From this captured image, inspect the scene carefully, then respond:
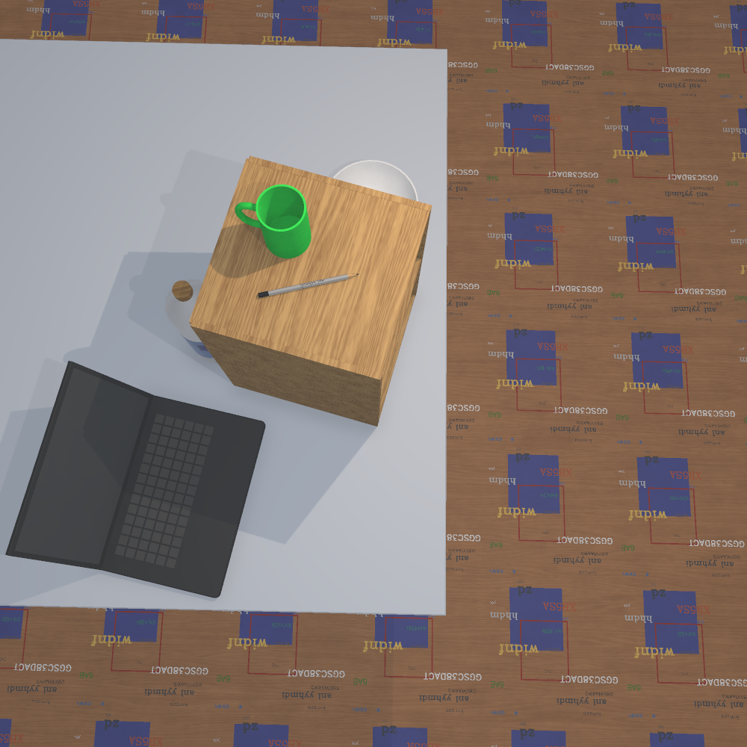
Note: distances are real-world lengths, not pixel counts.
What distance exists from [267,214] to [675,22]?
1875 millimetres

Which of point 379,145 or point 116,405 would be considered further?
point 379,145

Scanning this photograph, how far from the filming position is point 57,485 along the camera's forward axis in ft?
4.712

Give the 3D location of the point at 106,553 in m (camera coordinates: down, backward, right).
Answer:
(0.323, -1.541, -0.480)

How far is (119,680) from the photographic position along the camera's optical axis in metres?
2.124

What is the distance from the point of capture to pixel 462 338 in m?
2.323

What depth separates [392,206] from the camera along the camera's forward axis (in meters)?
1.264

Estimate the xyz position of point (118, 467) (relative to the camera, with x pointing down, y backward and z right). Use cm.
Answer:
(16.9, -154.7, -46.1)

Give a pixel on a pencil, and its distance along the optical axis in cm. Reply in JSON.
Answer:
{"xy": [305, 285], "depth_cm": 122.9}

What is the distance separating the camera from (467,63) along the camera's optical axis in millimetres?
2507

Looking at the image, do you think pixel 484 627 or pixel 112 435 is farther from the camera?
pixel 484 627

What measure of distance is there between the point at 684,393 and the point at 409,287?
1.162 m

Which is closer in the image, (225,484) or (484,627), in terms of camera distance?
(225,484)

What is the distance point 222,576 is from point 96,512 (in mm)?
250

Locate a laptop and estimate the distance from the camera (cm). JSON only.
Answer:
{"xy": [137, 485], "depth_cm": 156.7}

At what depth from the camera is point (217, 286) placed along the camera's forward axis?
1.235 meters

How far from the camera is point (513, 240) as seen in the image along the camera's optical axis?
2387mm

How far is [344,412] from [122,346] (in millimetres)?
451

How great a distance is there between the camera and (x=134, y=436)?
157.2 centimetres
